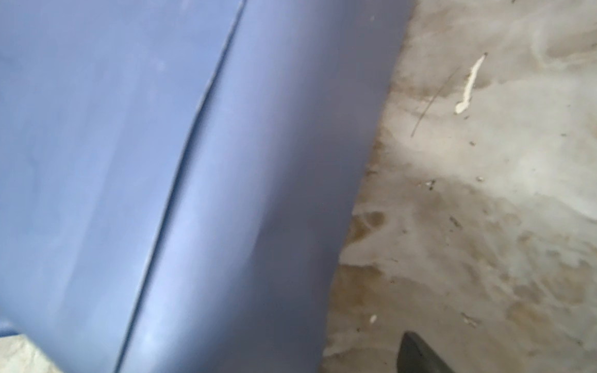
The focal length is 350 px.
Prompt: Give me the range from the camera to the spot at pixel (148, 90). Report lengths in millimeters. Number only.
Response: 62

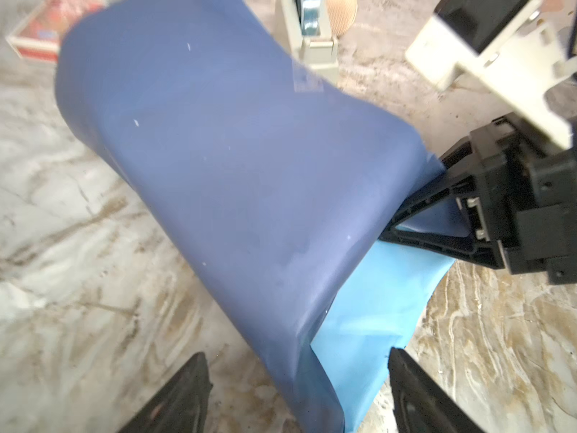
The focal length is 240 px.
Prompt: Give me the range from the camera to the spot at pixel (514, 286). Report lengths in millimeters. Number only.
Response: 189

